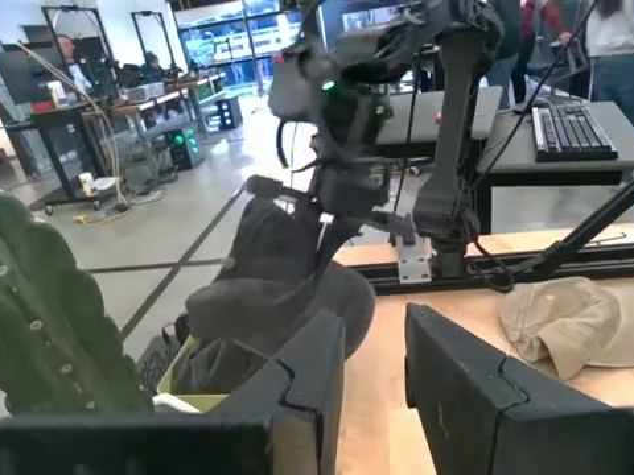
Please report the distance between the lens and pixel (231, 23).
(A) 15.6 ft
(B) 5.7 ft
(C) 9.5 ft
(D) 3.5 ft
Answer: A
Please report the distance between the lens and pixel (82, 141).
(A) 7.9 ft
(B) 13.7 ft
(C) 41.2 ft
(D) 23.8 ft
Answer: B
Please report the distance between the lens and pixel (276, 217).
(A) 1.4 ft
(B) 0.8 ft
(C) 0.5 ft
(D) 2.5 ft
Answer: A
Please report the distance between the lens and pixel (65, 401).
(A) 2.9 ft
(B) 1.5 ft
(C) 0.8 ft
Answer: C
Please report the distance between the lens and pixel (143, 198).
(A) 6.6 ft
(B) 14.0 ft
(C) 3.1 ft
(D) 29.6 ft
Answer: B
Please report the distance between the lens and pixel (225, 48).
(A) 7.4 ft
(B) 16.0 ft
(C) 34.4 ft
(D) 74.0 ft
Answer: B
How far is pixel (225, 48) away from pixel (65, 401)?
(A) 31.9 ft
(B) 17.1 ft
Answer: B
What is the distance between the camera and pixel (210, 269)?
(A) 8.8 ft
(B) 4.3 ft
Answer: A
